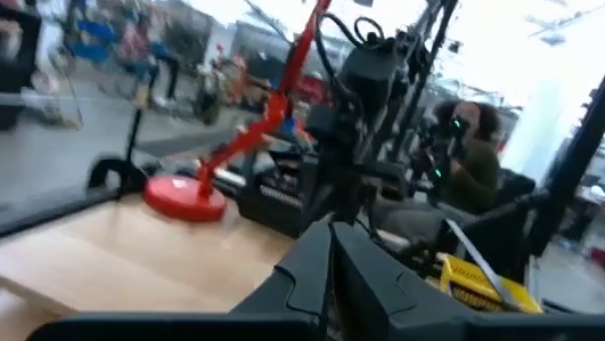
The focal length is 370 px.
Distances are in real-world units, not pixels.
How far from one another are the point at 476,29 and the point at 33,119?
4.908 metres

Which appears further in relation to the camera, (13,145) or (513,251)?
(13,145)

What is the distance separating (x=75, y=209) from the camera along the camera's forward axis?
51.1 centimetres

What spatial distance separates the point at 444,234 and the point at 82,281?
631 mm

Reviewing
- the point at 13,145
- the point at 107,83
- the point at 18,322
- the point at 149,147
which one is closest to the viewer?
the point at 18,322

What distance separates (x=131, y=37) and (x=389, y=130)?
5338 millimetres

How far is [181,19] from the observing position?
5.054 m

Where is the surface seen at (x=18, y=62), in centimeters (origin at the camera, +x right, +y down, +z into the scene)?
(-243.9, -93.1, 314.7)

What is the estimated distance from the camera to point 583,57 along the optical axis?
404.7 centimetres

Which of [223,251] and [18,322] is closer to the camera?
[18,322]

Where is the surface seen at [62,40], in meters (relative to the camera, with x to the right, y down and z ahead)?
(-2.830, -1.529, 4.318)

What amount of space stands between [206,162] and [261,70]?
15.174 ft

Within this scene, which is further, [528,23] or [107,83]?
[107,83]

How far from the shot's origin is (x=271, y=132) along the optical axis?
0.606 m

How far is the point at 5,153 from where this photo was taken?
2.797m

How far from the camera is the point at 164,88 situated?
5296 millimetres

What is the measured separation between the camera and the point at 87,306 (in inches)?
11.85

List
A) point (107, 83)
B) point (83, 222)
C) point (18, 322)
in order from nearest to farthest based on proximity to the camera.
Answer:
point (18, 322) → point (83, 222) → point (107, 83)

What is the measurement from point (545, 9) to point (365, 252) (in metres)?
5.071

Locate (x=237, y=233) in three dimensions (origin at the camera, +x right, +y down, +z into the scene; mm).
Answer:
(-114, 110, 646)

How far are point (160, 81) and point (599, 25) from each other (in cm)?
538.3

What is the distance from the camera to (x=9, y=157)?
2.757 meters

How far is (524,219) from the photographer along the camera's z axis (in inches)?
28.29
